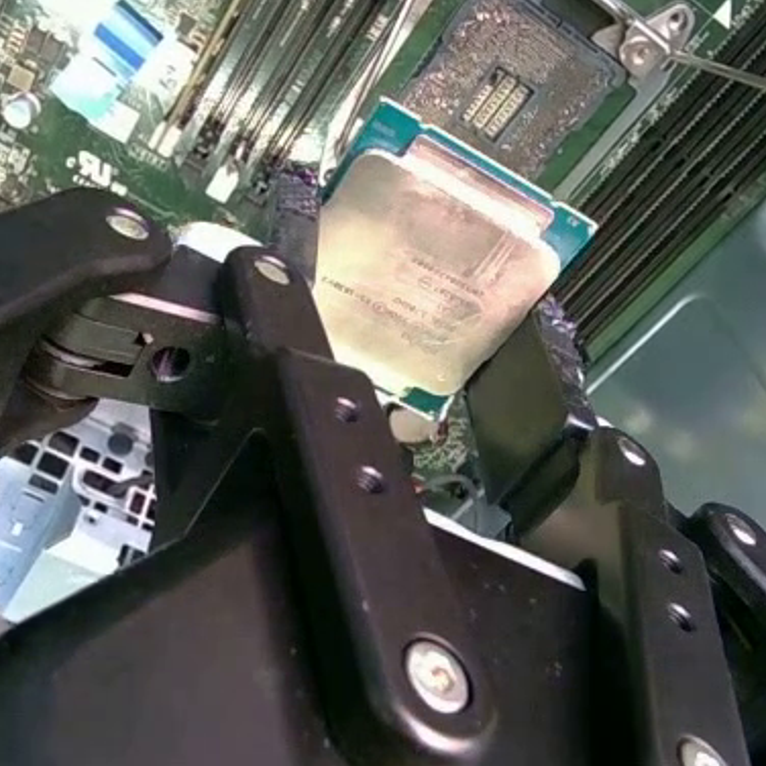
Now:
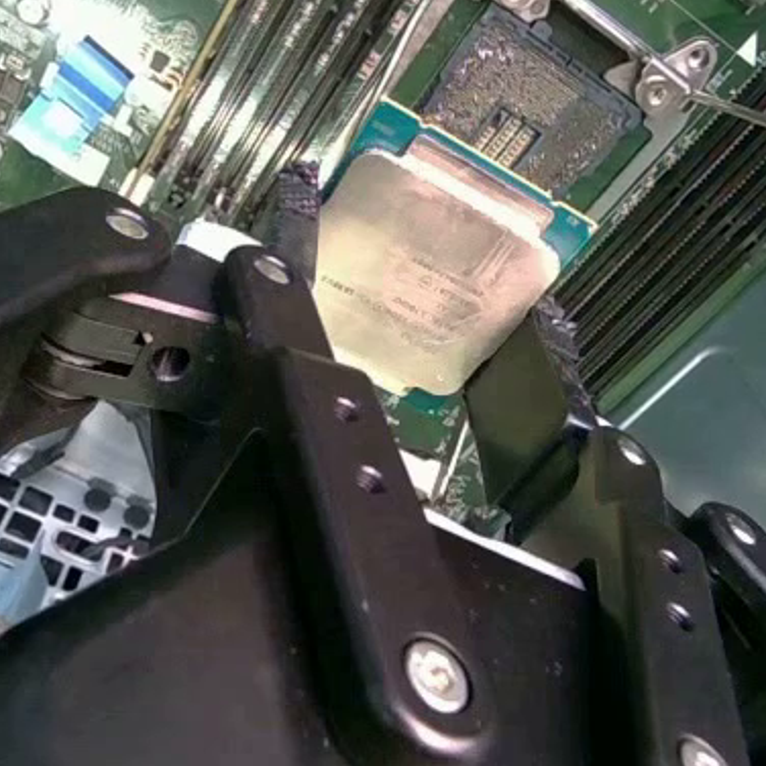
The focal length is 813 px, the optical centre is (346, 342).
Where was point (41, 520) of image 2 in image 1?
[69, 460]
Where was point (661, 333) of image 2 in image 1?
[646, 280]
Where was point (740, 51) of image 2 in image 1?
[716, 15]
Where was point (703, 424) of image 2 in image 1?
[683, 362]
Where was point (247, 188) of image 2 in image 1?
[265, 142]
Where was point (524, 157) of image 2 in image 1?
[519, 113]
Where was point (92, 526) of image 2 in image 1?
[116, 467]
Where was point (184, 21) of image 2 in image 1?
out of view
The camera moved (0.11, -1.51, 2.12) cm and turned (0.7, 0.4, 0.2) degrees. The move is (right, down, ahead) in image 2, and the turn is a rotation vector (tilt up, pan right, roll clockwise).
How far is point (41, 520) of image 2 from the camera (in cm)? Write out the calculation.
Same point in image 1: (69, 460)
Lens distortion: small
Without the rotation = (69, 460) rotated by (-0.7, -0.4, -0.2) degrees = (63, 471)
Parallax in y = 471 − 520 = -49 px
Pixels from centre = 471 − 342 = 129 px
Depth = (focal length × move down − pixels from centre × move ahead) ÷ parallax = (813 × (-1.51) − 129 × 2.12) ÷ (-49) = (-1227.63 − 273.48) ÷ (-49) = -1501.11 ÷ (-49) = 30.6 cm
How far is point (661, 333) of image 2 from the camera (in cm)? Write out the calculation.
Same point in image 1: (646, 280)
Lens distortion: small
Without the rotation = (646, 280) rotated by (-0.7, -0.4, -0.2) degrees = (639, 289)
Parallax in y = 289 − 333 = -44 px
Pixels from centre = 289 − 342 = -53 px
Depth = (focal length × move down − pixels from centre × move ahead) ÷ parallax = (813 × (-1.51) − (-53) × 2.12) ÷ (-44) = (-1227.63 − (-112.36)) ÷ (-44) = -1115.27 ÷ (-44) = 25.3 cm
